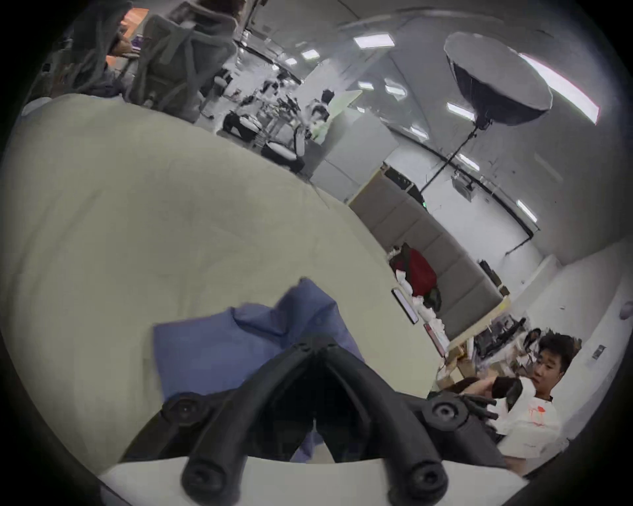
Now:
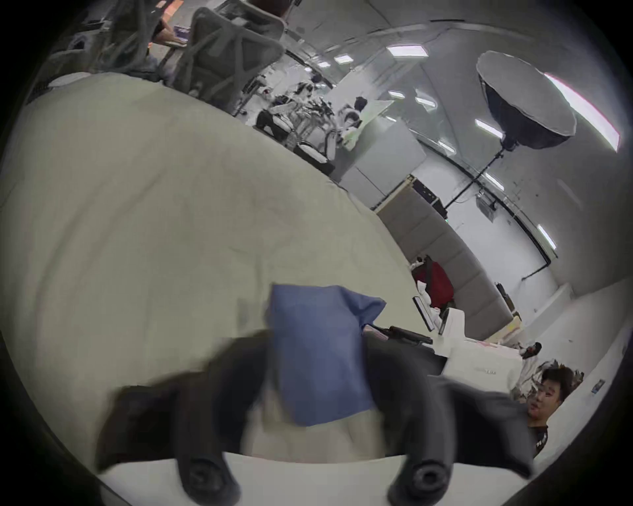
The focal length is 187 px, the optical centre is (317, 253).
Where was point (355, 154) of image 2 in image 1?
[326, 148]
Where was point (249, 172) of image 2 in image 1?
[192, 179]
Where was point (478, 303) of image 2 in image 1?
[464, 286]
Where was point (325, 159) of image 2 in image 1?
[295, 156]
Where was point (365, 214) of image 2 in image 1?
[334, 208]
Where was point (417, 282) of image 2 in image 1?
[396, 271]
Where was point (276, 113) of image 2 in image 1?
[243, 114]
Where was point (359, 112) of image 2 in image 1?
[326, 105]
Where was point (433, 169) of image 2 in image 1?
[406, 156]
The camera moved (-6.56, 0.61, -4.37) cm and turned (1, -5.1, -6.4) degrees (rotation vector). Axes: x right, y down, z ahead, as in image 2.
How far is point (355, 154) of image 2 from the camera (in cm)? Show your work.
In image 1: (326, 148)
Lens distortion: too large to triangulate
Estimated depth ≈ 301.8 cm
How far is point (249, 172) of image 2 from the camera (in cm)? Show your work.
In image 1: (192, 179)
Lens distortion: too large to triangulate
Estimated depth ≈ 40.7 cm
